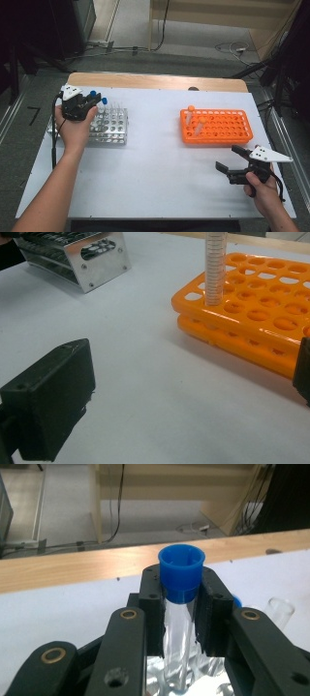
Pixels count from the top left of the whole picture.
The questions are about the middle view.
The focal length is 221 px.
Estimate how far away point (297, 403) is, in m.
0.17
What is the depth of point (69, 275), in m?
0.36
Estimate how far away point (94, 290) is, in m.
0.36
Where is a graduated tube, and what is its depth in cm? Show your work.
Pixel: (216, 265)
Edges: (205, 267), (225, 267)
Size in the image = 225 - 205 = 20 px
Physical size ≈ 1.6 cm
Distance from the camera = focal length × physical size / size in the image = 221 × 1.6 / 20 = 17.7 cm
